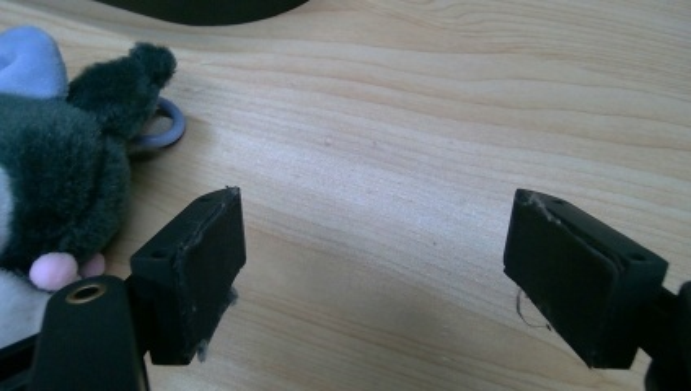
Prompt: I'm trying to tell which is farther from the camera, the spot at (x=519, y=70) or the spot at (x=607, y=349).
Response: the spot at (x=519, y=70)

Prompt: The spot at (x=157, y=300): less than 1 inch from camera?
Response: no

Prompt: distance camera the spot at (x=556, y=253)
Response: 3.0 inches

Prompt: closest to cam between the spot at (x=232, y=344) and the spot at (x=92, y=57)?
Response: the spot at (x=232, y=344)

